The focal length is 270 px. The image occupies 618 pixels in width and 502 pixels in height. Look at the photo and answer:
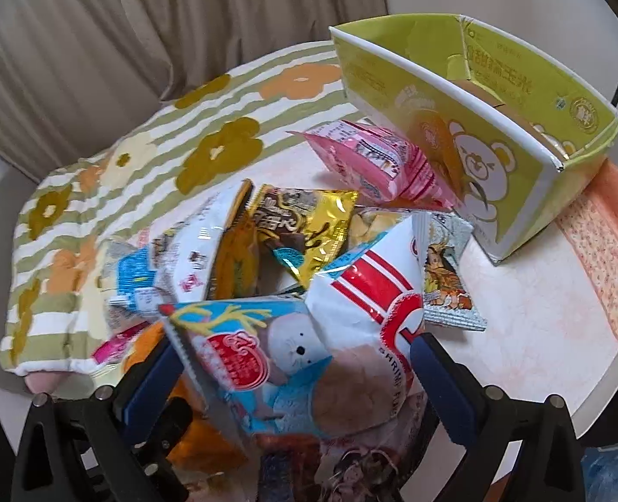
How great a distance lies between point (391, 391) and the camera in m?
0.102

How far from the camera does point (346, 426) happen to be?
100 mm

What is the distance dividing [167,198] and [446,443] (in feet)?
2.370

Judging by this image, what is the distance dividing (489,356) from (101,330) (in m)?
0.710

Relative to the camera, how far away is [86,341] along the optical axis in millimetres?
459

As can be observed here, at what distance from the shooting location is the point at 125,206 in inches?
26.48

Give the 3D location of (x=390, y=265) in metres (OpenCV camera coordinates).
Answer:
(0.035, 0.006, 0.109)

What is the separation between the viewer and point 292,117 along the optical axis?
26.73 inches

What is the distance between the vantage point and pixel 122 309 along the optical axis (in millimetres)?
188

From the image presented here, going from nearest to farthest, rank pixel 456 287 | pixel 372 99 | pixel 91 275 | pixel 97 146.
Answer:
pixel 456 287, pixel 372 99, pixel 91 275, pixel 97 146

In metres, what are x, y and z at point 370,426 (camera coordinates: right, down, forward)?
(0.031, 0.083, 0.104)

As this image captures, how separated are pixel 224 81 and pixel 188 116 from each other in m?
0.222

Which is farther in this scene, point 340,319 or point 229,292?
point 229,292

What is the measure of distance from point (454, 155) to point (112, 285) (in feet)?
1.010

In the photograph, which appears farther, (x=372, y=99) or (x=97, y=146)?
(x=97, y=146)

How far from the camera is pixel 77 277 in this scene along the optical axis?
565 millimetres

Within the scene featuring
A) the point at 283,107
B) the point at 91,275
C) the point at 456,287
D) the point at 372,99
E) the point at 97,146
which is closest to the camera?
the point at 456,287

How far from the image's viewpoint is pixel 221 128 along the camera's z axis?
727 mm

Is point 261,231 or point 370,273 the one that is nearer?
point 370,273

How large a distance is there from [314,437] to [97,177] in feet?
4.055

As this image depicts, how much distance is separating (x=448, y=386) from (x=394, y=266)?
5.5 centimetres

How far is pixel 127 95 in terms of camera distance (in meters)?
0.929

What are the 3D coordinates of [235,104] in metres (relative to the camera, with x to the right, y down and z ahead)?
(-0.250, -0.508, 0.792)
